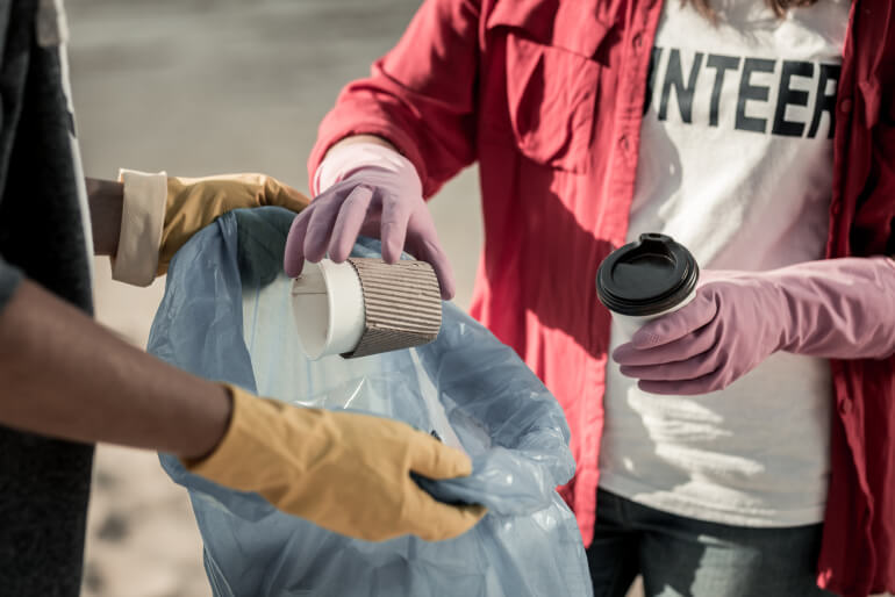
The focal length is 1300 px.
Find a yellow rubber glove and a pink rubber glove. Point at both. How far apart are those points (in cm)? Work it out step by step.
Yellow rubber glove: at (339, 470), depth ≈ 87.9 cm
Pink rubber glove: at (366, 213), depth ≈ 115.0 cm
Offset in the image plane ≈ 19.2 cm
Depth offset = 115.0 − 87.9 = 27.1 cm
Distance = √(offset in the image plane² + depth offset²) = √(19.2² + 27.1²) = 33.2 cm
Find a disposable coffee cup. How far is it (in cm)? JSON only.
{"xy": [365, 307], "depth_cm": 103.4}
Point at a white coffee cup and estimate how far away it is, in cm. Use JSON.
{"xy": [646, 281], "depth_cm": 107.7}
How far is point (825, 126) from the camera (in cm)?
117.7
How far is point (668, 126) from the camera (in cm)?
122.8
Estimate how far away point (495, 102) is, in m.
1.334
